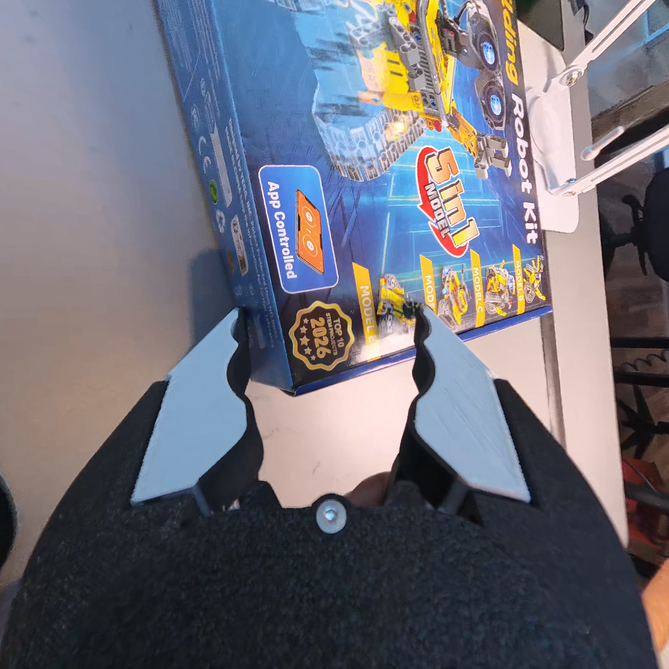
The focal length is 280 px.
- The point at 114,30 is less than 10 inches from camera, true? Yes or no?
= Yes
- what's the real distance the point at 84,586 to the point at 488,325
(Unit: inches) Round it.
= 8
- the point at 630,322 further than 50 inches from cam
Yes or no?
= Yes
- Please tell me the depth of the point at 636,191 as seen from the camera. (Unit: inches) Round it.
= 87
- Checking: how far is the point at 13,42 from my camera right now, in inches? Round it.
= 5
- What's the distance to the point at 84,586 from the camera position, in inches? Round it.
= 2
